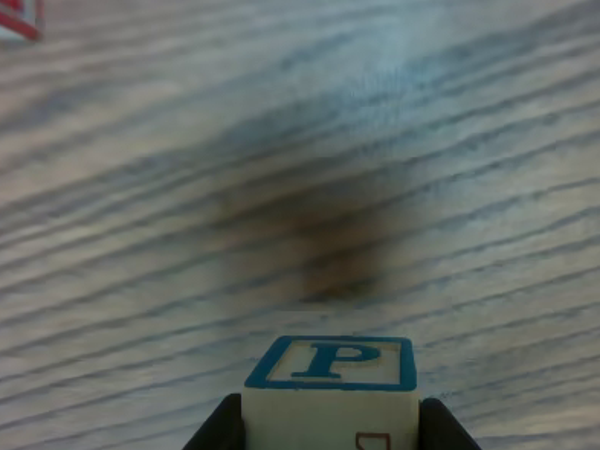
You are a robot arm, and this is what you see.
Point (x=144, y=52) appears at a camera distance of 0.14 meters.
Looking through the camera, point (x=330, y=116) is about 0.14 meters away.
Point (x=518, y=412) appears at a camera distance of 0.14 meters.
